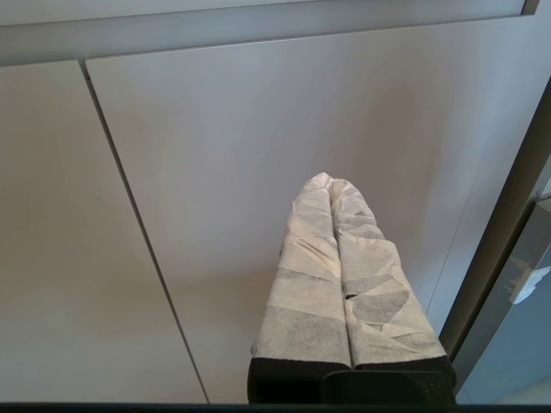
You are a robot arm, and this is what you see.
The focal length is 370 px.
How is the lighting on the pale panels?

Soft and somewhat dim

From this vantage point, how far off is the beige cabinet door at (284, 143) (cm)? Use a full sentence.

The distance from the camera to the beige cabinet door at (284, 143) comes out to 37.8 centimeters.

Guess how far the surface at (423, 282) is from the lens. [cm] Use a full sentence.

The distance from the camera to the surface at (423, 282) is 65.5 centimeters.

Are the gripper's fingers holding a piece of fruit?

No, the fingers are not holding any fruit.

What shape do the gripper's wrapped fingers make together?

They taper from a wide base to a narrow, rounded tip.

